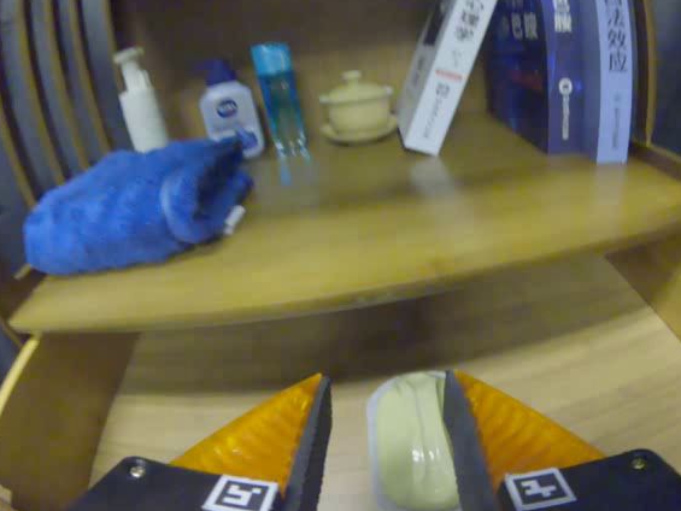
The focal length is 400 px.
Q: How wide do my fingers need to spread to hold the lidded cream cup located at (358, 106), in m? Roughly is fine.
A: approximately 0.07 metres
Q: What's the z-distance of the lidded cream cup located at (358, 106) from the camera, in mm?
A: approximately 372 millimetres
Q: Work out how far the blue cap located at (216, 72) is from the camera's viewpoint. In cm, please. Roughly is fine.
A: approximately 37 centimetres
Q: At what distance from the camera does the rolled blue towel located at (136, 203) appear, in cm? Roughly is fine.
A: approximately 21 centimetres
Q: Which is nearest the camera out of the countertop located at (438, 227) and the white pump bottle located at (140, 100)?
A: the countertop
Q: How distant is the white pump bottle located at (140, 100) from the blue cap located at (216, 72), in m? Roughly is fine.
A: approximately 0.09 metres
